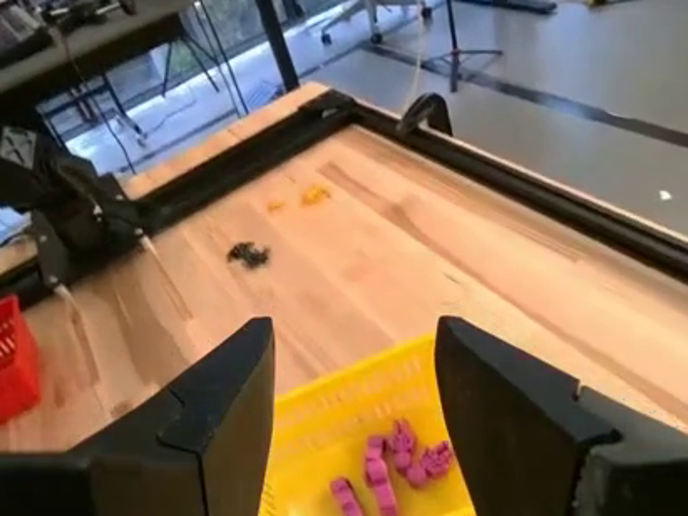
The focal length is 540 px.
camera-to-spot at 491,441 distance ... 82 millimeters
camera-to-spot at 293,237 distance ... 568 millimeters
camera-to-spot at 218,505 distance ... 64 millimeters
camera-to-spot at 621,47 distance ... 2435 millimeters
camera-to-spot at 571,213 distance ... 473 millimeters
camera-to-spot at 235,386 distance ... 73 millimeters
